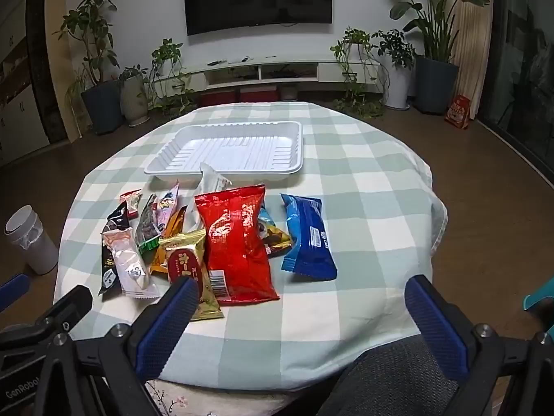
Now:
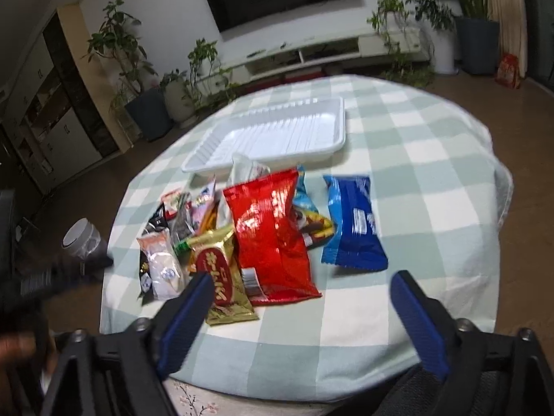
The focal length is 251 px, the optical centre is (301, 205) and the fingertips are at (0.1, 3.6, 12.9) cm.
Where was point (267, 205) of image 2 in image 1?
[237, 215]
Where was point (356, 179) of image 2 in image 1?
[310, 200]
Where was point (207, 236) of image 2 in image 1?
[179, 238]
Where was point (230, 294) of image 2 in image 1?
[200, 293]
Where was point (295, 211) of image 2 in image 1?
[258, 223]
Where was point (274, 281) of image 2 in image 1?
[240, 283]
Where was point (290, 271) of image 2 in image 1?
[254, 275]
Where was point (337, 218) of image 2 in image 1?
[296, 232]
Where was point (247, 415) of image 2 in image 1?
[215, 408]
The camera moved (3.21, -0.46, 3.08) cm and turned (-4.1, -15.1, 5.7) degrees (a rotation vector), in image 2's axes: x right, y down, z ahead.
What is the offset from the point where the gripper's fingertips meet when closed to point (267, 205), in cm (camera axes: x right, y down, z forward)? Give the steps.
Match in image 1: (237, 215)
Lens distortion: small
With the camera's turn undone = (237, 215) rotated by (4.1, 15.1, -5.7) degrees = (305, 200)
Shift in x = 305 - 267 = 38 px
Pixels from centre = 305 - 301 = 4 px
Depth = (focal length * move right - pixels from centre * move ahead) / shift = (251 * 3.21 - 4 * 3.08) / 38 = (805.71 - 12.32) / 38 = 793.39 / 38 = 20.9 cm
Right of the camera = (x - centre x) * depth / focal length = (267 - 301) * 20.9 / 251 = -2.8 cm
Down from the camera = (y - centre y) * depth / focal length = (205 - 205) * 20.9 / 251 = 0.0 cm
From the fingertips = (right, down, depth) - fingertips = (-2.8, 0.0, 20.9) - (0.1, 3.6, 12.9) = (-2.9, -3.6, 8.0) cm
If I closed now, would that point be between the fingertips? no
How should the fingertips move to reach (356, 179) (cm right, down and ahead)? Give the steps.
Match in image 1: (310, 200)
Lens distortion: small
With the camera's turn undone = (310, 200) rotated by (4.1, 15.1, -5.7) degrees = (377, 177)
Shift in x = 377 - 356 = 21 px
Pixels from centre = 377 - 301 = 76 px
Depth = (focal length * move right - pixels from centre * move ahead) / shift = (251 * 3.21 - 76 * 3.08) / 21 = (805.71 - 234.08) / 21 = 571.63 / 21 = 27.2 cm
Right of the camera: about 6.1 cm
Down from the camera: about -2.9 cm
From the fingertips = (right, down, depth) - fingertips = (6.1, -2.9, 27.2) - (0.1, 3.6, 12.9) = (6.0, -6.5, 14.3) cm
If I closed now, would that point be between the fingertips? no
